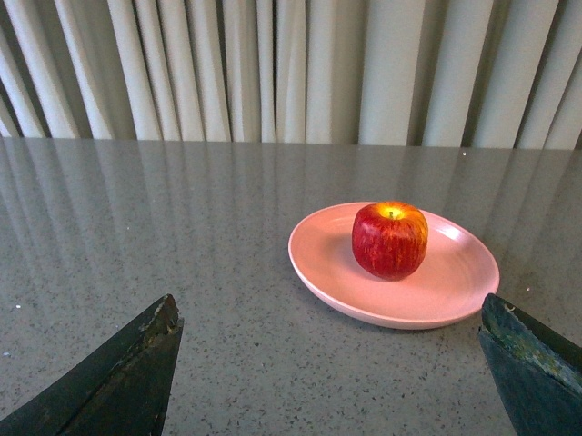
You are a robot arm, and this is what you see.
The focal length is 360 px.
Operator: Which edge of the photo, right or left, is the apple nearer to?
Robot: right
Operator: If the image were mistakenly rotated a full 360 degrees, which side of centre would the apple land on, right or left?
Robot: right
